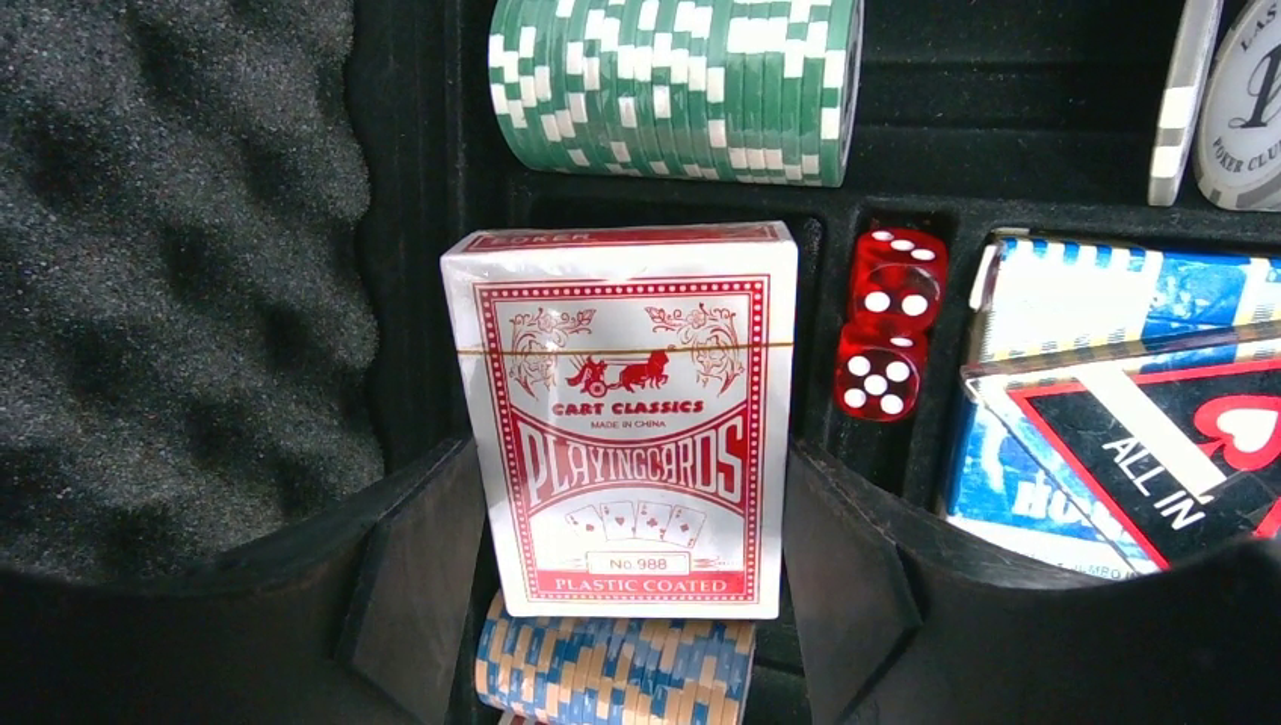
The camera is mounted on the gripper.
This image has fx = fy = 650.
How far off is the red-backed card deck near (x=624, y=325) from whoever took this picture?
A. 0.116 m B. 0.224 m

A

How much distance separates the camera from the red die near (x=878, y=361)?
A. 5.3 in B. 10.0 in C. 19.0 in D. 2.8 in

A

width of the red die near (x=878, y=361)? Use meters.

0.016 m

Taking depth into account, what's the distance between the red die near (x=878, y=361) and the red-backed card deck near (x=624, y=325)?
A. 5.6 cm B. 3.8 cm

A

